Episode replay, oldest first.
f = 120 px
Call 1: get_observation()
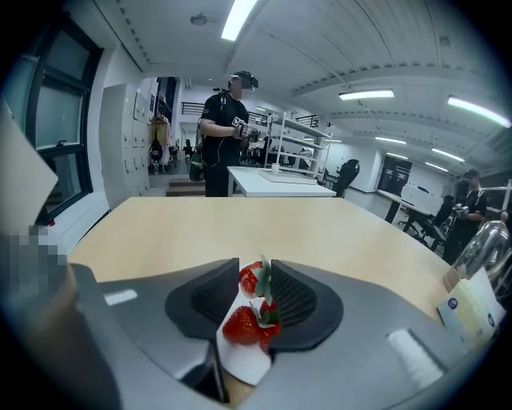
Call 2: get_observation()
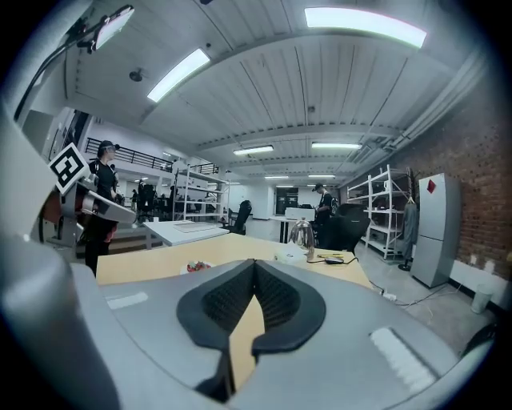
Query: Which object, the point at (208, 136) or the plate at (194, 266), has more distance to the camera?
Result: the point at (208, 136)
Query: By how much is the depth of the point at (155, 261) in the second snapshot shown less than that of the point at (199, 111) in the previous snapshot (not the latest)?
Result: 524 centimetres
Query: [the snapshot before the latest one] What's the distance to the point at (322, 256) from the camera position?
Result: roughly 20 centimetres
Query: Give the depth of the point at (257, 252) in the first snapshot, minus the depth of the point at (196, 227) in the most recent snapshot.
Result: -86 centimetres
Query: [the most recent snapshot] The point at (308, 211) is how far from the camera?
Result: roughly 239 centimetres
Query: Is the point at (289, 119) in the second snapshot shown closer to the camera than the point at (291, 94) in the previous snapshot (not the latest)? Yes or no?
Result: yes
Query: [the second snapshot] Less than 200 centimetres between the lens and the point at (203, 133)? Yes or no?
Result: no
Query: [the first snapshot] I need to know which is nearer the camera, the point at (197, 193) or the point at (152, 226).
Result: the point at (152, 226)
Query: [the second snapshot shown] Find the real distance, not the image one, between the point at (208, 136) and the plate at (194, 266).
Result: roughly 349 centimetres
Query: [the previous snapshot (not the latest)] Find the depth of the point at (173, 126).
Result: roughly 505 centimetres
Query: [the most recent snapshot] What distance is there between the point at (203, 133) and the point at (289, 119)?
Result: roughly 223 centimetres
